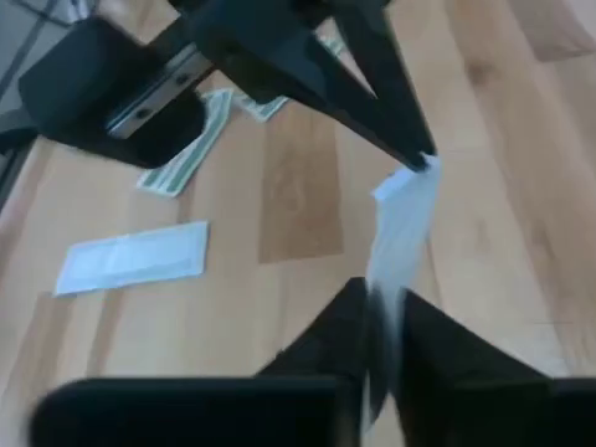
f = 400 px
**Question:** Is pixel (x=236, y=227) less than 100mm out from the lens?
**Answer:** Nope.

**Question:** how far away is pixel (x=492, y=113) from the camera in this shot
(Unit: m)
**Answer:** 0.23m.

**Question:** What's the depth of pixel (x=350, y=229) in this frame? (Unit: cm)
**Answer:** 21cm.

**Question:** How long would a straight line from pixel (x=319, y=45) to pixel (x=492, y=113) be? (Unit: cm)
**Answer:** 15cm.

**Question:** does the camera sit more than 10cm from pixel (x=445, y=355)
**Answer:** Nope.

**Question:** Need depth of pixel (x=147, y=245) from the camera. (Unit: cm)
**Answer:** 24cm.

